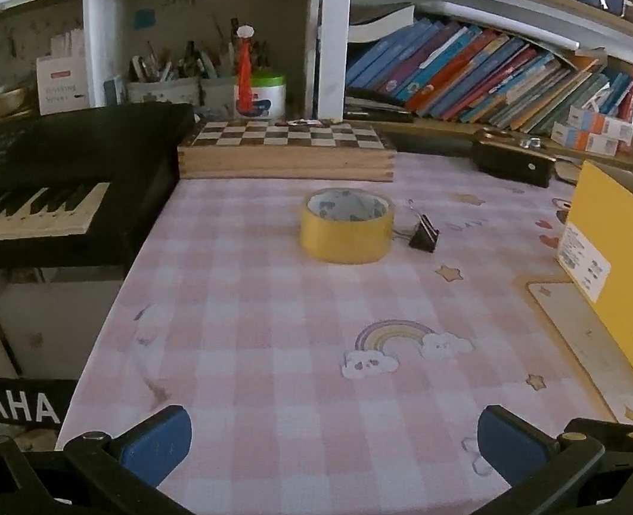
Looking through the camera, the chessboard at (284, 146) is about 56.8 centimetres away.
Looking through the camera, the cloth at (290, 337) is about 32.5 centimetres away.
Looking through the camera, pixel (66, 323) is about 94.8 centimetres away.
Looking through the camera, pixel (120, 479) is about 7.2 centimetres away.
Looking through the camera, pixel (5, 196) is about 50.6 centimetres away.
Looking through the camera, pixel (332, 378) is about 29.1 centimetres away.
